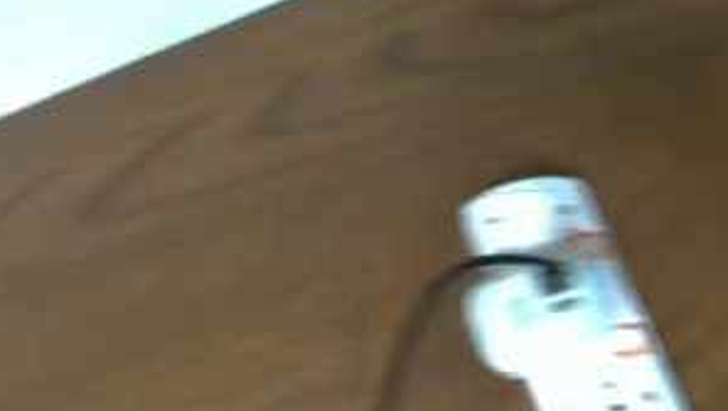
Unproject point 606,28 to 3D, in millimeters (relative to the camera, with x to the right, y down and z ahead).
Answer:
(151, -110, 489)

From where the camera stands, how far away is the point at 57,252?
54.4cm

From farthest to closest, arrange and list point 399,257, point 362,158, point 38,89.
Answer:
point 38,89, point 362,158, point 399,257

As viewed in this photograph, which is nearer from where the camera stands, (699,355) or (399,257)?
(699,355)

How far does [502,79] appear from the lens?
49.6 cm

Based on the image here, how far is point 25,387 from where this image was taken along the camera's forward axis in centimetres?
51.2

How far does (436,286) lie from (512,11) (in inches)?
7.44

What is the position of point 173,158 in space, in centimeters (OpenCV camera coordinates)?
(-12.7, -3.1, 54.7)

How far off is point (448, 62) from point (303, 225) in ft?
0.456

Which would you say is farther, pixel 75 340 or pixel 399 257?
pixel 75 340

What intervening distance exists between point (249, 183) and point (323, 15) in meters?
0.130

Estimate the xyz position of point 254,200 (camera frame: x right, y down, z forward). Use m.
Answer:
(-0.069, -0.003, 0.517)

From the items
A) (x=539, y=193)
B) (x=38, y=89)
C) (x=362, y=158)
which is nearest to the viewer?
(x=539, y=193)

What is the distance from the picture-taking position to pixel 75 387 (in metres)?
0.502

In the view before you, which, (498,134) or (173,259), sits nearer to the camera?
(498,134)

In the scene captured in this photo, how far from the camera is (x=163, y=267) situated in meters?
0.518

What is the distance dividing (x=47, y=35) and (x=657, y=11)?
0.393 metres

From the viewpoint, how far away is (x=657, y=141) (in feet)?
1.486

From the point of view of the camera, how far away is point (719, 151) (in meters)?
0.440

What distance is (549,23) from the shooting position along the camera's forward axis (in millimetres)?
502

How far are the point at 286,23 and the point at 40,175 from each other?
0.203 metres

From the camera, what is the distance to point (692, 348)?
0.408m

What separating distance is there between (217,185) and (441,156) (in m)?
0.149
